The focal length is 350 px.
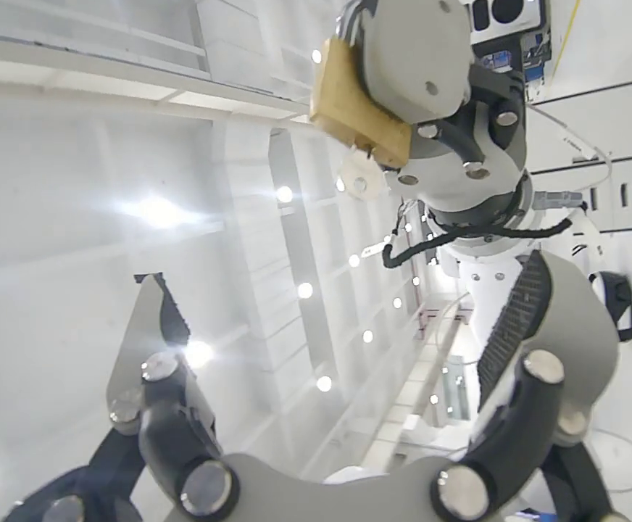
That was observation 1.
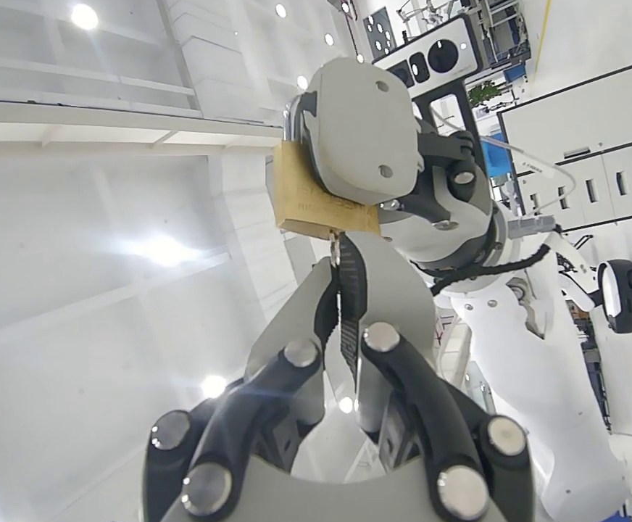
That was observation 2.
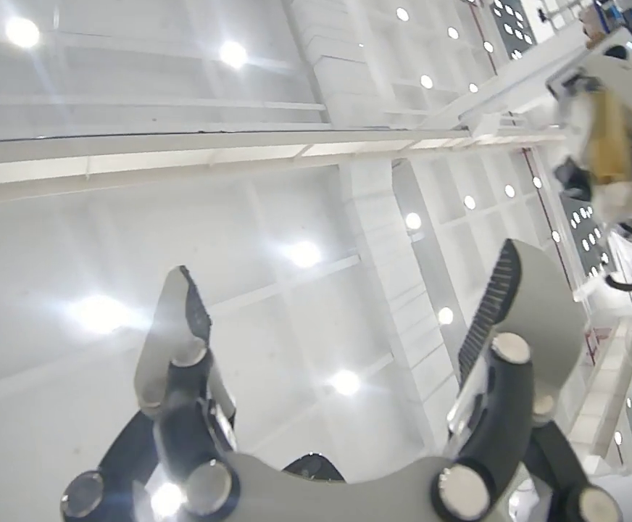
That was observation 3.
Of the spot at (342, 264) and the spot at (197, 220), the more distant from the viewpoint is the spot at (342, 264).
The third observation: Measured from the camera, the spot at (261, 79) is 11.0 ft away.
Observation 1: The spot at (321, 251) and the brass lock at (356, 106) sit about 17.5 ft from each other.
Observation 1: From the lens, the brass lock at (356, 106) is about 0.5 ft away.
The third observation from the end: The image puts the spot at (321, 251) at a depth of 18.0 ft.
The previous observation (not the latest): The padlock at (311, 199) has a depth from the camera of 0.4 ft.
